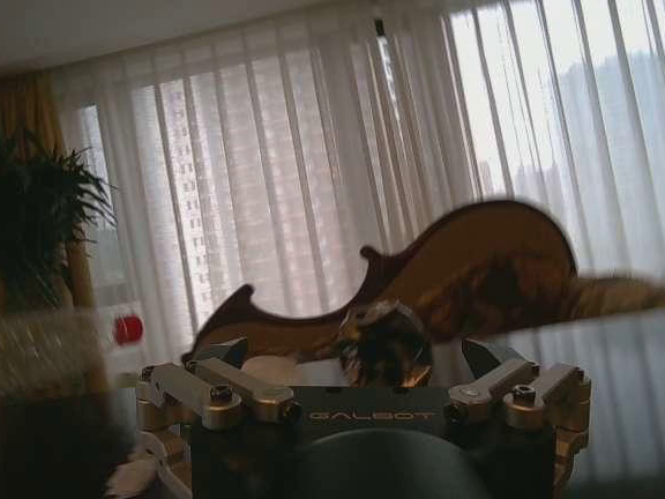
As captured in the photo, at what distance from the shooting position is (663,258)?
2.290m

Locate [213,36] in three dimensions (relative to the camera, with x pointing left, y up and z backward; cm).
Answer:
(69.2, 123.8, -259.2)

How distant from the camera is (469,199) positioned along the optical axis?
2.433 meters

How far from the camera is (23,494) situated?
0.382 metres

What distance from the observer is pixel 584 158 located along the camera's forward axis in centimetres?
236.1

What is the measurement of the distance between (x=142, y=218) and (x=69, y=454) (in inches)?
94.84

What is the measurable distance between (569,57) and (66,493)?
9.131ft

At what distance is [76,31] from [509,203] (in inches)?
86.75

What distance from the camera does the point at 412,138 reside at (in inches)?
98.15

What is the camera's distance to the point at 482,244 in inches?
70.13

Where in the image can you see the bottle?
(39, 350)

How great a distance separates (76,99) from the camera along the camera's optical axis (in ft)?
8.992

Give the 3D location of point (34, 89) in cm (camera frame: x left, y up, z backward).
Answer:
(173.0, 92.9, -259.0)

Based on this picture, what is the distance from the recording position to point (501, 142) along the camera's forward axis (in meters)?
2.432

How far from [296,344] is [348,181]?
1067 millimetres
